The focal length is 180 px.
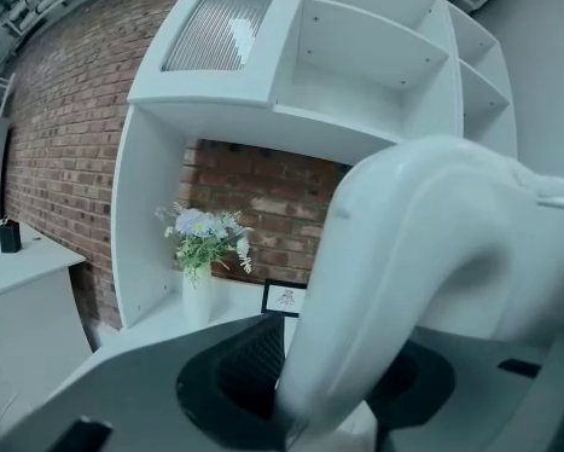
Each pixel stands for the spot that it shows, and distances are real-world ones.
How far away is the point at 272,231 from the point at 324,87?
51.4 cm

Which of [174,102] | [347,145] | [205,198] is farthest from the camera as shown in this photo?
[205,198]

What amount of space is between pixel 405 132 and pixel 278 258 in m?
0.61

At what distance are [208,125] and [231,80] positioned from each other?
0.543 feet

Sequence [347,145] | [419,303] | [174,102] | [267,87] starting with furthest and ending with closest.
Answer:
[347,145] > [174,102] > [267,87] > [419,303]

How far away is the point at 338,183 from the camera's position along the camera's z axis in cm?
60.1

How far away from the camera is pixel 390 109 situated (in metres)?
0.49

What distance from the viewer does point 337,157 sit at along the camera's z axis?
19.12 inches

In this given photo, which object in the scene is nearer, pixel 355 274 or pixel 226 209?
pixel 355 274

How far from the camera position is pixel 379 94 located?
48.4cm

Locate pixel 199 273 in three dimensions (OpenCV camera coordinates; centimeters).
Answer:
(-19.8, 11.3, 42.5)

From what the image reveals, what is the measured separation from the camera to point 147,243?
439 mm

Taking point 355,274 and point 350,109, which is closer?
point 355,274

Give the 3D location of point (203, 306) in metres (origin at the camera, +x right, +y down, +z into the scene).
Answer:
(-0.204, 0.203, 0.441)

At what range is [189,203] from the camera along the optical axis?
0.63m

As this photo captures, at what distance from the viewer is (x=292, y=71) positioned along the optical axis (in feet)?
1.47

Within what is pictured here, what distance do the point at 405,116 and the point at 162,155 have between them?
2.442 feet

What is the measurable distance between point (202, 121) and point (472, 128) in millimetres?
892

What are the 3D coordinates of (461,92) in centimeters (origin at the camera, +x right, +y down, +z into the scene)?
(42.1, -33.1, 24.8)

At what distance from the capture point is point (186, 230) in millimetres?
364

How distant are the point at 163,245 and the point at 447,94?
2.867 ft

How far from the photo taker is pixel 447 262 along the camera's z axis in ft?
0.12
